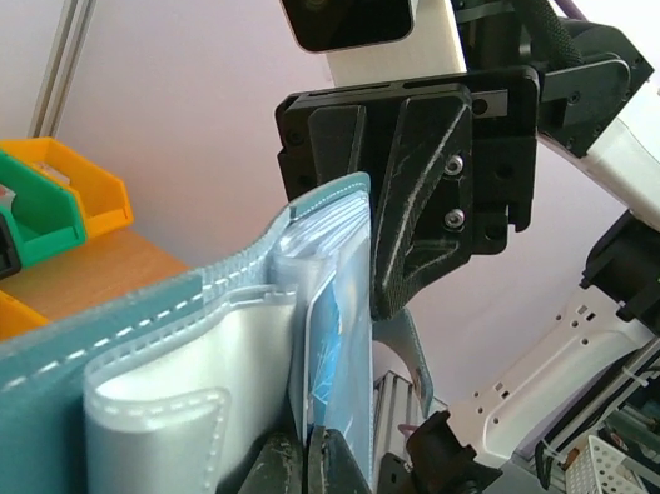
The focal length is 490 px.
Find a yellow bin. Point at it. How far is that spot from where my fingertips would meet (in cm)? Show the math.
Where the fingertips would meet: at (304, 456), depth ≈ 9.5 cm
Yellow bin: at (100, 195), depth ≈ 76.3 cm
Forward = object depth − fingertip depth = 76.3 − 9.5 = 66.8 cm
Right of the fingertips ≈ -31.4 cm
Down from the fingertips ≈ -17.0 cm
Total distance = √(forward² + right² + down²) = √(66.8² + (-31.4)² + (-17.0)²) = 75.7 cm
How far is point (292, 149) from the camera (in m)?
0.197
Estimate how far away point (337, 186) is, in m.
0.120
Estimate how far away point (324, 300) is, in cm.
10.0
